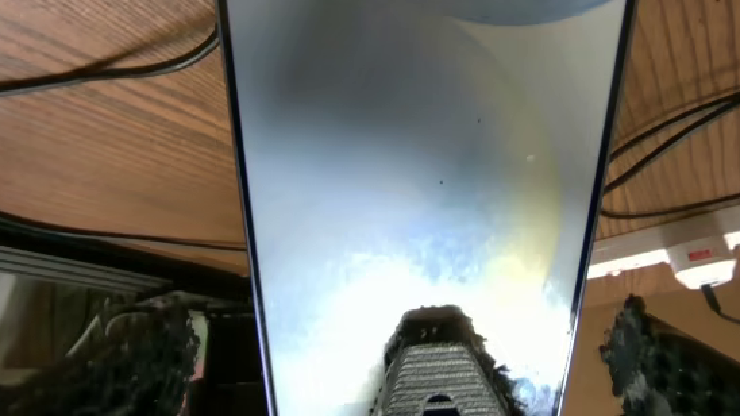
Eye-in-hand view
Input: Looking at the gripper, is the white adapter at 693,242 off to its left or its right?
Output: Right
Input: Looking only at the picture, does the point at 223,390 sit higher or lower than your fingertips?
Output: Lower
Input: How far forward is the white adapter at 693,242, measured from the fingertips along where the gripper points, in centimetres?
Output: About 25.9 centimetres
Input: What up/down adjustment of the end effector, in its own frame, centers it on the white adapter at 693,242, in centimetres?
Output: Down: 15.9 centimetres
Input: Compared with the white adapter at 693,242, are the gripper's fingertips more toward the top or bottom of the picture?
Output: Bottom
